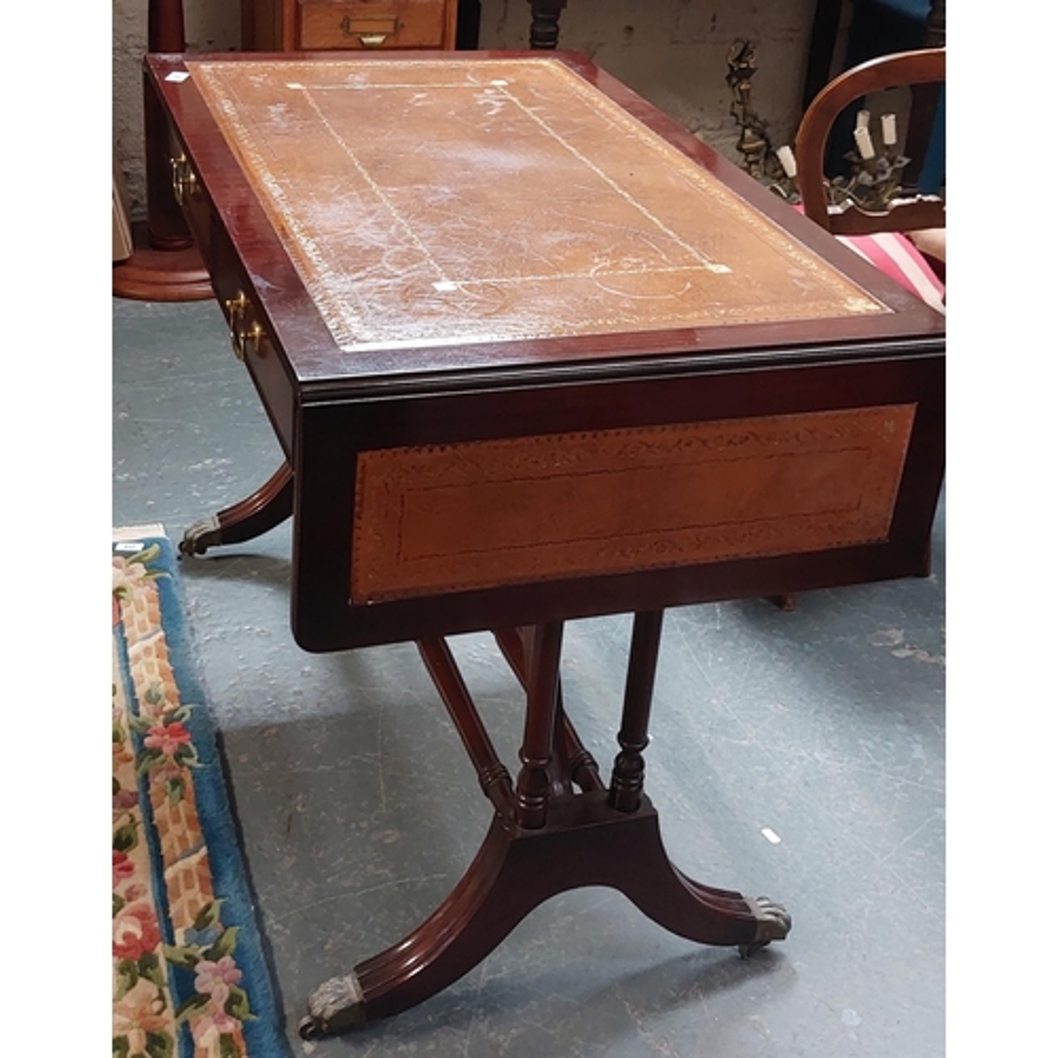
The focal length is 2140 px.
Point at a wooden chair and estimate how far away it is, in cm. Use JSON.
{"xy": [889, 219], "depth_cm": 294.9}
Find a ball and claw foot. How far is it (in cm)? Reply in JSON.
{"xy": [335, 1008], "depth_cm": 225.8}
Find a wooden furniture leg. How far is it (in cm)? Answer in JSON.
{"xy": [544, 841], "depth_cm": 228.7}
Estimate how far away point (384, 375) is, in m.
1.85
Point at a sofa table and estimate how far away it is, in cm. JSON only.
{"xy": [544, 415], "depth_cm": 190.1}
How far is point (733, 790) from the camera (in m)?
2.66
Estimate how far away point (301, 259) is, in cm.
205.5
